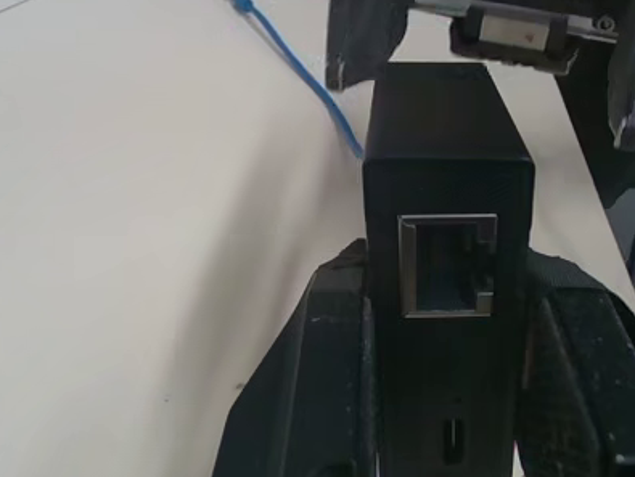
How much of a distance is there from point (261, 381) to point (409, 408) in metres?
0.025

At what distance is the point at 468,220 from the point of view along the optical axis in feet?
0.247

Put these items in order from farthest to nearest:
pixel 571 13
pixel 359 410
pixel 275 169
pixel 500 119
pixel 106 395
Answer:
pixel 275 169 → pixel 106 395 → pixel 571 13 → pixel 500 119 → pixel 359 410

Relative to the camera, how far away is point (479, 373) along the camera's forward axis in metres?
0.082

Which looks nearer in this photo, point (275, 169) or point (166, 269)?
point (166, 269)

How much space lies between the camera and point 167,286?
0.233m

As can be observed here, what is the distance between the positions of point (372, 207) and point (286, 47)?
35.8 centimetres

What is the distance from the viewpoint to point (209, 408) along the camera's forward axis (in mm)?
197

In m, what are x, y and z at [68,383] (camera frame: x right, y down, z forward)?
(-0.072, 0.042, 0.195)

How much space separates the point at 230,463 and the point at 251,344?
0.517ft

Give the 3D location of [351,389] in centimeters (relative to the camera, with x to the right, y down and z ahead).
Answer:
(0.4, 1.5, 6.5)

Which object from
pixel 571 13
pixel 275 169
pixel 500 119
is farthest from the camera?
pixel 275 169

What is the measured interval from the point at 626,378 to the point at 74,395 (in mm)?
167

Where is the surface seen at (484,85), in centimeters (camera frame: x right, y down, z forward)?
(2.8, -2.5, 10.2)

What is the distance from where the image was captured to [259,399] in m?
0.068

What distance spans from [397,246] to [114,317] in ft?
0.528

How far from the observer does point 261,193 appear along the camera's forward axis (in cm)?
28.8

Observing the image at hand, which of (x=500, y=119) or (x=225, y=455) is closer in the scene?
(x=225, y=455)

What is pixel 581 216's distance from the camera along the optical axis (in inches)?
12.91

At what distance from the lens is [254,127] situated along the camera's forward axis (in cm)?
33.1

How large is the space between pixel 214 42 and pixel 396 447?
13.99 inches

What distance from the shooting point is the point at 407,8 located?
150mm

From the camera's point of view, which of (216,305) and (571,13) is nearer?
(571,13)
